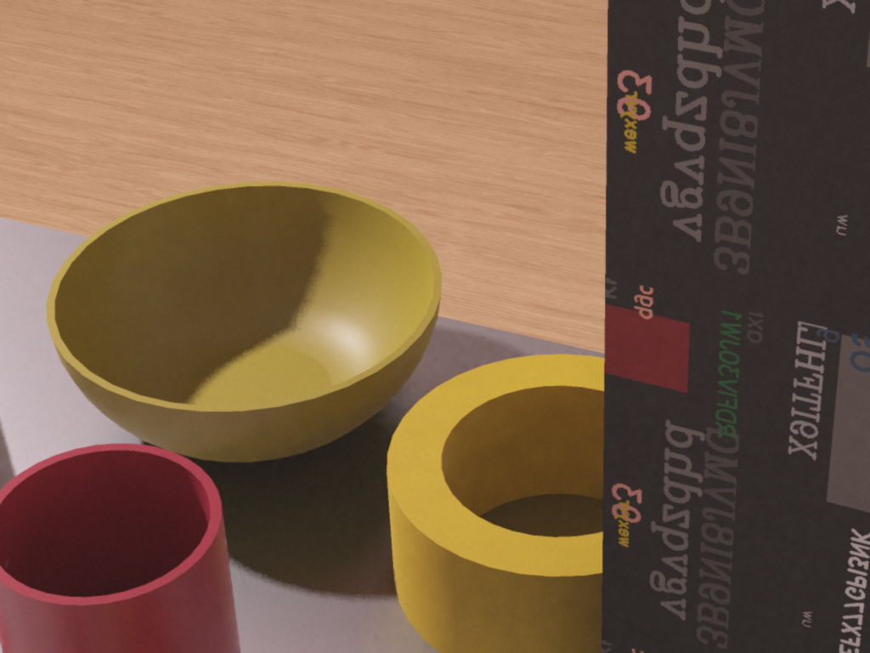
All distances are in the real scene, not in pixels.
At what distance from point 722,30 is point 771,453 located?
0.12 m

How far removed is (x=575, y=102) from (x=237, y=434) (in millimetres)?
2097

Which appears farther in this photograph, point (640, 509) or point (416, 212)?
point (416, 212)

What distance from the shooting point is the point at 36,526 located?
595mm

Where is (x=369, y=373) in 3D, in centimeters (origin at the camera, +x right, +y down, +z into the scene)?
(-2.2, 1.6, 71.9)

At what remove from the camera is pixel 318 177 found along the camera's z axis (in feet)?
8.69

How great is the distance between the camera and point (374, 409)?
73.8cm

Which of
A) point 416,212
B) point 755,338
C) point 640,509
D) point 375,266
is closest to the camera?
point 755,338

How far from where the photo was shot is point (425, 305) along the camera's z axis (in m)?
0.78

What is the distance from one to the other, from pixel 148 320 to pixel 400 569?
175 millimetres

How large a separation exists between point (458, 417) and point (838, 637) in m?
0.18

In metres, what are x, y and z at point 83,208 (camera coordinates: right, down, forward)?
(-0.433, -0.145, 2.611)

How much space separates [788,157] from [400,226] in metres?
0.33

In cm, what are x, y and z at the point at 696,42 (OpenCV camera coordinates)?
(5.8, -6.4, 47.4)

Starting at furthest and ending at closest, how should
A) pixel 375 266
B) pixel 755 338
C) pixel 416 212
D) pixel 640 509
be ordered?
1. pixel 416 212
2. pixel 375 266
3. pixel 640 509
4. pixel 755 338

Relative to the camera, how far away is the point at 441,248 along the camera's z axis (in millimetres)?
2509

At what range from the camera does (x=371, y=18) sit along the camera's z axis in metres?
2.98

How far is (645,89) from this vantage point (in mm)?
487

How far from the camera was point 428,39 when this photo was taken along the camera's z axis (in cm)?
292.3

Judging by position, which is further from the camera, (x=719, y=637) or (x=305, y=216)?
(x=305, y=216)

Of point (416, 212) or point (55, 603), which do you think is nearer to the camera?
point (55, 603)

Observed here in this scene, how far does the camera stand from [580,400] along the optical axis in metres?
0.72

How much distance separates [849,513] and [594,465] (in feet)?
0.67
